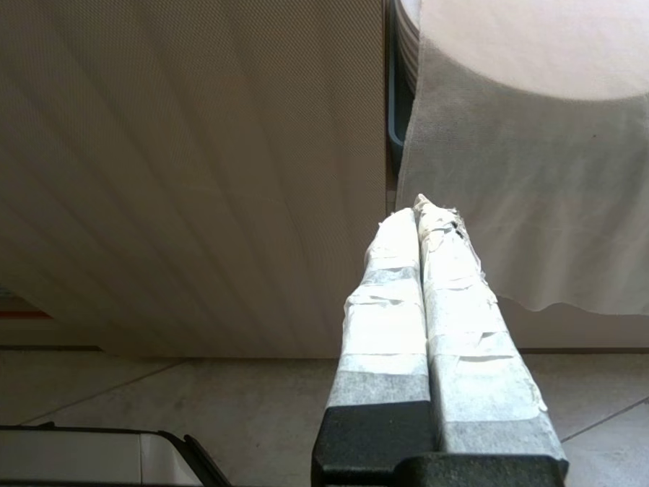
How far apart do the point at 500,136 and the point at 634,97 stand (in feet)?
0.319

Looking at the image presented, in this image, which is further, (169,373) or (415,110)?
(169,373)

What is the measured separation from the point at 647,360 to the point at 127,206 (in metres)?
0.746

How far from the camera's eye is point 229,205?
391mm

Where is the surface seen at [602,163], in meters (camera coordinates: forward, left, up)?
(0.325, -0.207, 0.060)

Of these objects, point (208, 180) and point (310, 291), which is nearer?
point (208, 180)

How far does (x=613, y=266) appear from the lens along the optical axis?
434 millimetres

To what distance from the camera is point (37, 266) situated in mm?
505

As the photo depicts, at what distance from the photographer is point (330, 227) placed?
404 millimetres

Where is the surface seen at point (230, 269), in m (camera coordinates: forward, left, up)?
(0.482, 0.092, -0.026)

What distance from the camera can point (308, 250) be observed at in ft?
1.429

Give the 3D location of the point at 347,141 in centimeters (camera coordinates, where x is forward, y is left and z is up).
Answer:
(32.0, -1.7, 6.9)

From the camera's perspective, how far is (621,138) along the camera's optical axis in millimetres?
309

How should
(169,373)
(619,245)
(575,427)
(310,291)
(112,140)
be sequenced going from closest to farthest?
(112,140) → (619,245) → (310,291) → (575,427) → (169,373)

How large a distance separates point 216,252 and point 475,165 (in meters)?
0.253

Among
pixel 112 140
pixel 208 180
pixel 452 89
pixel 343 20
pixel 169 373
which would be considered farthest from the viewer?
pixel 169 373

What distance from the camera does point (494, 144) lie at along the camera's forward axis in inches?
12.69

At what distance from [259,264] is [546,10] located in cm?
33.1

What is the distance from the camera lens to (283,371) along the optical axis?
75.0 centimetres

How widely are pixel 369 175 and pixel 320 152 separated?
0.138 ft

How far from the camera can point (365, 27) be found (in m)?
0.249

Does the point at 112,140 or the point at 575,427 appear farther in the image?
the point at 575,427

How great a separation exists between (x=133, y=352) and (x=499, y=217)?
58.2 centimetres
